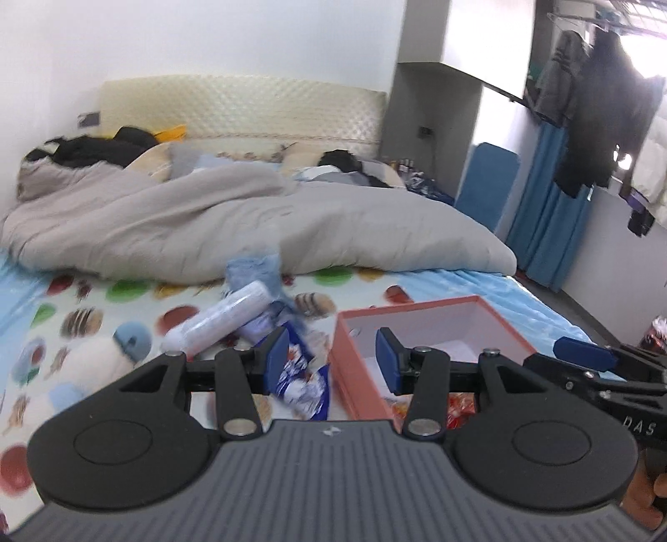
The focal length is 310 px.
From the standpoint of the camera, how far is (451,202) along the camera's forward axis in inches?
74.96

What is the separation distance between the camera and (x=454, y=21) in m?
1.247

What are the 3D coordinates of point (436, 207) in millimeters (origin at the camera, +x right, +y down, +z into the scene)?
(363, -189, 1053)

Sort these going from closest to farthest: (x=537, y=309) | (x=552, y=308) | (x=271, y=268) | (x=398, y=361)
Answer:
(x=398, y=361)
(x=271, y=268)
(x=537, y=309)
(x=552, y=308)

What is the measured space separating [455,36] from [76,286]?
197.3 cm

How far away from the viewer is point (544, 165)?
188.6 cm

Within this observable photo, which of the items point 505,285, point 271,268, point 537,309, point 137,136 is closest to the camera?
point 271,268

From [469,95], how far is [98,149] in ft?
6.794

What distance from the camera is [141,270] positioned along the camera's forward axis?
0.587 m

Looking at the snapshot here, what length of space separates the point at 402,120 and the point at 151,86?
5.355ft

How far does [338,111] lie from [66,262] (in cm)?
170.3

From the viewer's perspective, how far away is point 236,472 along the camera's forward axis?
45 mm

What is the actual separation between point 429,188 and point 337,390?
1784 mm

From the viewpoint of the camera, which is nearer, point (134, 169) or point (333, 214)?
point (333, 214)

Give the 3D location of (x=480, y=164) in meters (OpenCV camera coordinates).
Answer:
(0.889, -0.586, 1.686)

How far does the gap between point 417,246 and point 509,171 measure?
1.116 m

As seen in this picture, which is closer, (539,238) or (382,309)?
(382,309)

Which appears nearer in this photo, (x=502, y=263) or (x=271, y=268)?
(x=271, y=268)

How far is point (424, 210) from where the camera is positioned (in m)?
1.005

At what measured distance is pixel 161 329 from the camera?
52.0cm

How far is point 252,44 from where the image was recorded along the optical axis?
4.921ft

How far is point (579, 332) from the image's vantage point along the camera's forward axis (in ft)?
2.225

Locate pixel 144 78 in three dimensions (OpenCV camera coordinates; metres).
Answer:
(-1.098, -1.056, 1.323)
